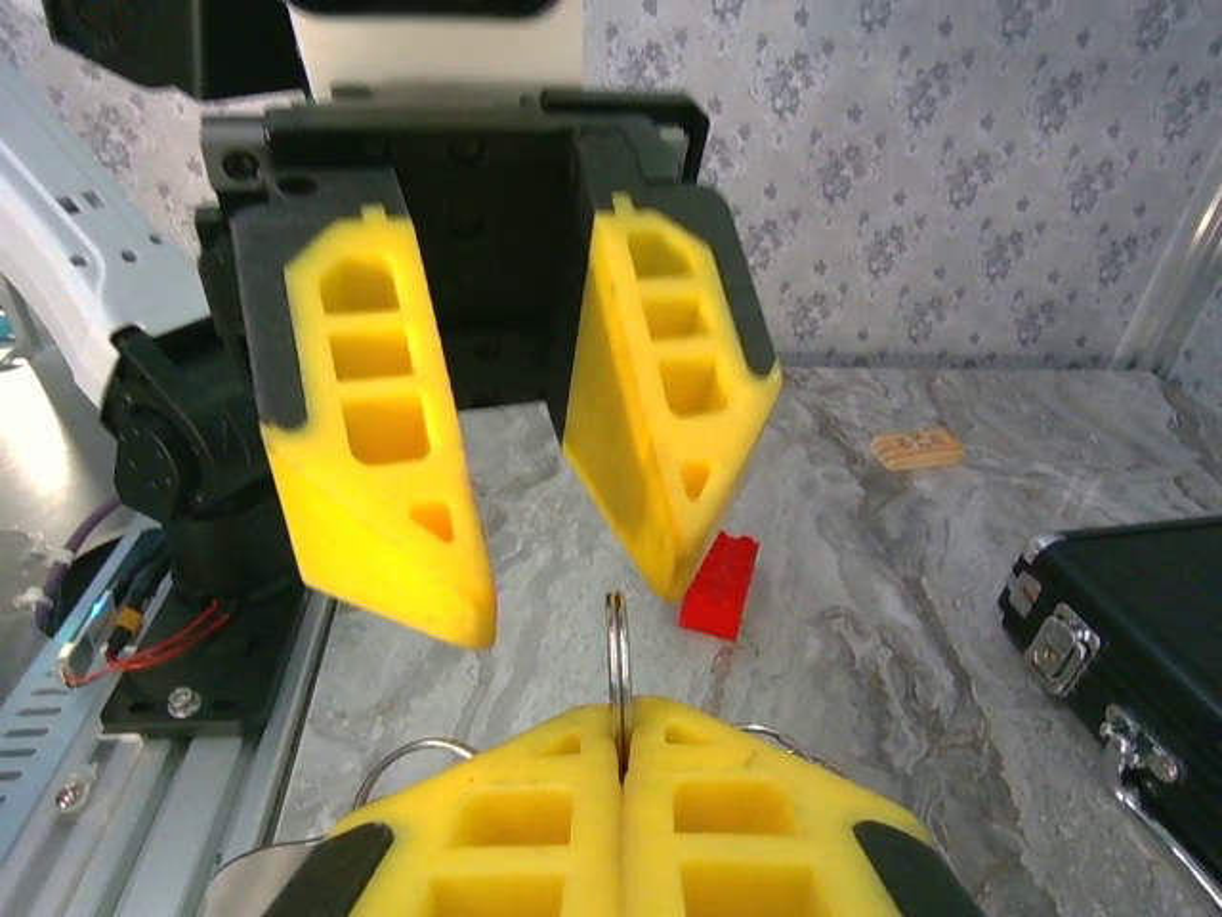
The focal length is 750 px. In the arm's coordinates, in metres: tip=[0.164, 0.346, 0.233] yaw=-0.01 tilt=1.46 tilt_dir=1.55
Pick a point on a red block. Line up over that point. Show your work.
Red block: pixel (715, 600)
Spot straight below the gripper: below the picture
Gap right in the picture ≈ 0.069 m
Gap up in the picture ≈ 0.235 m
Picture right, in the arm's axes = (cos(yaw), sin(yaw)) = (cos(-0.01), sin(-0.01)) = (1.000, -0.010)
Picture up, in the arm's axes = (-sin(yaw), cos(yaw)) = (0.010, 1.000)
Move = gap right × picture right + gap up × picture up = 0.069 × (1.000, -0.010) + 0.235 × (0.010, 1.000) = (0.071, 0.234) m
Goal = tip + move = (0.164, 0.346) + (0.071, 0.234) = (0.235, 0.580) m
Distance to move = √(0.071² + 0.234²) = 0.245 m
Already lined up (within 0.02 m)? 0.245 ≥ 0.02, so no
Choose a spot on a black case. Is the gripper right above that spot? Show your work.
Black case: pixel (1114, 610)
Spot straight below the gripper: below the picture
Gap right in the picture ≈ 0.240 m
Gap up in the picture ≈ 0.188 m
Picture right, in the arm's axes = (cos(yaw), sin(yaw)) = (cos(-0.01), sin(-0.01)) = (1.000, -0.010)
Picture up, in the arm's axes = (-sin(yaw), cos(yaw)) = (0.010, 1.000)
Move = gap right × picture right + gap up × picture up = 0.240 × (1.000, -0.010) + 0.188 × (0.010, 1.000) = (0.242, 0.186) m
Goal = tip + move = (0.164, 0.346) + (0.242, 0.186) = (0.406, 0.532) m
Distance to move = √(0.242² + 0.186²) = 0.305 m
Lined up (within 0.02 m)? 0.305 ≥ 0.02, so no
